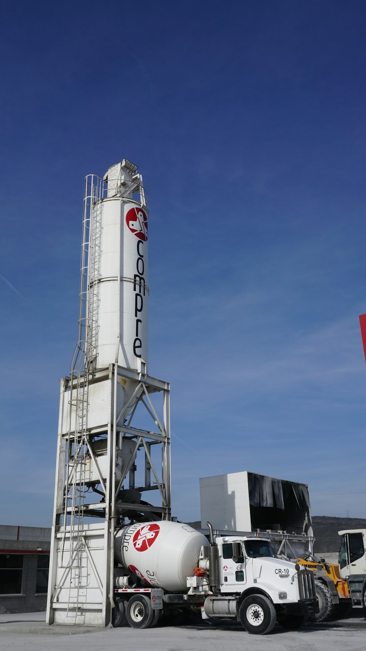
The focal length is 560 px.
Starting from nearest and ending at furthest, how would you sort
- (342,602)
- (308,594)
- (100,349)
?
(308,594)
(342,602)
(100,349)

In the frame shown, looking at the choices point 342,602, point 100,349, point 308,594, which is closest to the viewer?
point 308,594

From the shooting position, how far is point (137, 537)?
19821 mm

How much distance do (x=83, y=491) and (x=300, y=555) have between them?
18249mm

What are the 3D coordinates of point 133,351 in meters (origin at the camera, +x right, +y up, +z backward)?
(-2.15, -1.13, -24.38)

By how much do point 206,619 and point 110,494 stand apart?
554cm

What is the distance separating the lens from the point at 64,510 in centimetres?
2218

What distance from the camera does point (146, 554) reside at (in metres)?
19.2

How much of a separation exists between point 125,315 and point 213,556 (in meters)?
11.0

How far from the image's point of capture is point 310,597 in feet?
53.5

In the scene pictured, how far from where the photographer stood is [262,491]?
3386cm

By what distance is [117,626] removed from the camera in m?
19.5

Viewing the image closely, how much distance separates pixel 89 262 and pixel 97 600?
13955 mm

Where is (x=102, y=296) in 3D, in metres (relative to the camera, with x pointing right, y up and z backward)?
(-3.54, 1.27, -24.70)

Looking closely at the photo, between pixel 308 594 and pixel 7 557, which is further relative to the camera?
pixel 7 557

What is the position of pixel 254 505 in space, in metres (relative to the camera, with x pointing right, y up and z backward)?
(4.21, -10.54, -32.82)

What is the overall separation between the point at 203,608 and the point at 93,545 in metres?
5.20

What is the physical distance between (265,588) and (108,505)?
7061mm

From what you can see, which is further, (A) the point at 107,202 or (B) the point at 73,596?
(A) the point at 107,202

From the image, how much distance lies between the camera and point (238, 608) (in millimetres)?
16672

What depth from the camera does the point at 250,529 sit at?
32058 millimetres

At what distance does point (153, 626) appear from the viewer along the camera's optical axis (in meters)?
18.7

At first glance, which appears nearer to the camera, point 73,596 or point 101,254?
point 73,596
